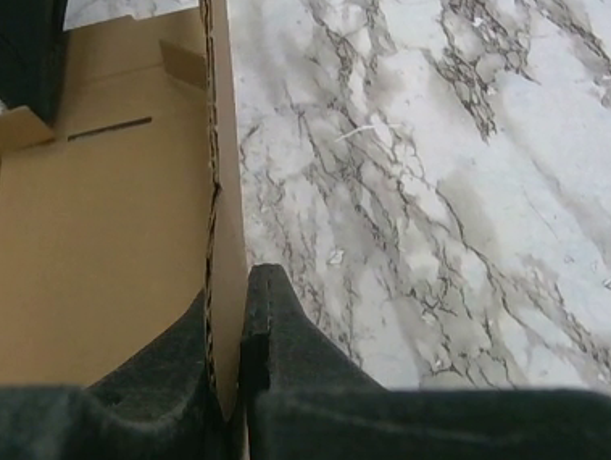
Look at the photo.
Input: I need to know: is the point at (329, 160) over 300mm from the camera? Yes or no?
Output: yes
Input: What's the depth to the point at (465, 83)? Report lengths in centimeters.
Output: roughly 38.9cm
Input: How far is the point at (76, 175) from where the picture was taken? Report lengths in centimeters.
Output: roughly 33.3cm
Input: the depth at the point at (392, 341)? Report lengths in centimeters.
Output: roughly 31.9cm
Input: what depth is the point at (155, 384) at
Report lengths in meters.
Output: roughly 0.079m
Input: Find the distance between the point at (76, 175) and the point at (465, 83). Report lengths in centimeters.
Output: roughly 23.5cm
